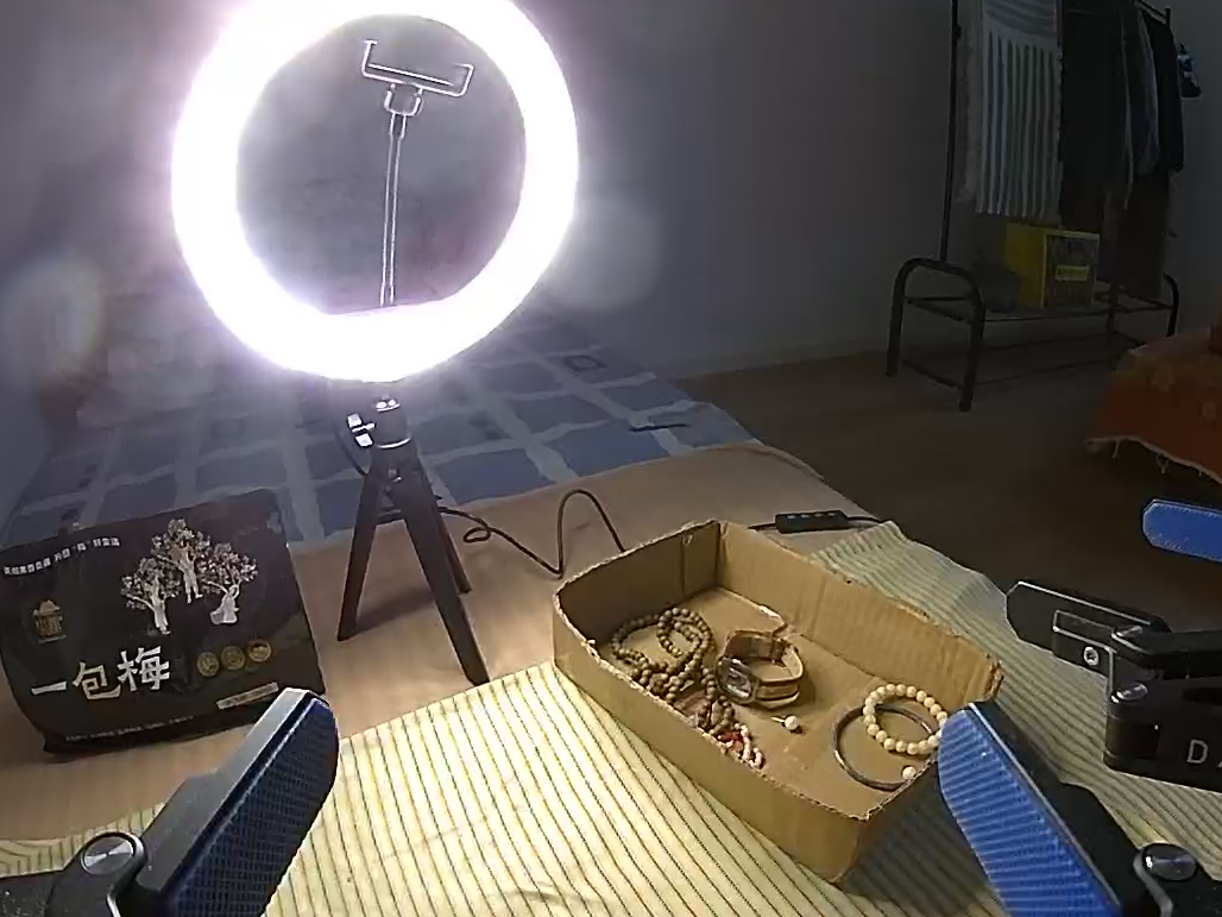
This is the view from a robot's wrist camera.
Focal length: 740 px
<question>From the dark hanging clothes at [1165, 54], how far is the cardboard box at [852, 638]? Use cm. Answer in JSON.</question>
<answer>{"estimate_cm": 259.1}</answer>
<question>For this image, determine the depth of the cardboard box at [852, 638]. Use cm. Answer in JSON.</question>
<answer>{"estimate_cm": 49.6}</answer>
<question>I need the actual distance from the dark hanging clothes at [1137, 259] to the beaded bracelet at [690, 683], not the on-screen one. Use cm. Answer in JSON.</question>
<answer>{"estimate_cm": 251.1}</answer>
